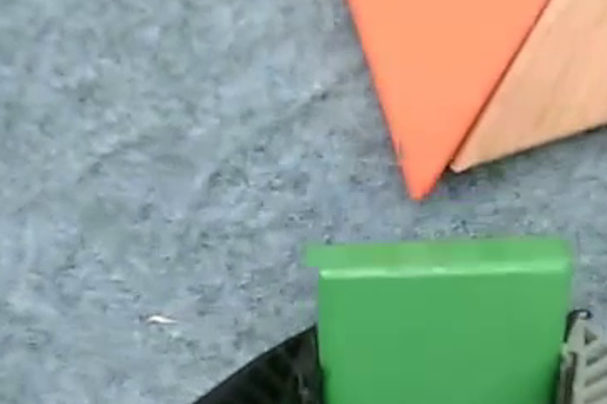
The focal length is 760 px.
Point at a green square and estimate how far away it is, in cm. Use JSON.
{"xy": [443, 341], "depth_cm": 11.8}
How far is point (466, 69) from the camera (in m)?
0.101
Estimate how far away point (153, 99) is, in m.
0.112
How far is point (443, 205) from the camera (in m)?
0.122
